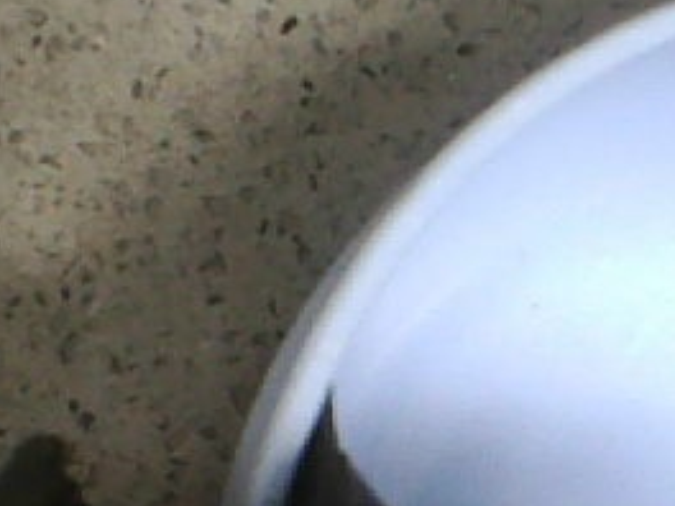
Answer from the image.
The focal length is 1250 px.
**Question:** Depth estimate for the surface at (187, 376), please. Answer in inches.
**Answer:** Its depth is about 6.3 in.

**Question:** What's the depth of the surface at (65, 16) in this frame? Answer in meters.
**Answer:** Roughly 0.158 m from the viewpoint.

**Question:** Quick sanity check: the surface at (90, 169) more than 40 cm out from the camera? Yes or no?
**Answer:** No

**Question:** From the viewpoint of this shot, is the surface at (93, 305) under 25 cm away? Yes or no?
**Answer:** Yes

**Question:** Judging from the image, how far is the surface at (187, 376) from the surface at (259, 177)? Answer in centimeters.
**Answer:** Around 2.8 cm, point to point.

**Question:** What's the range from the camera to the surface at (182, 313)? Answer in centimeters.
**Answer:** Roughly 16.1 cm.

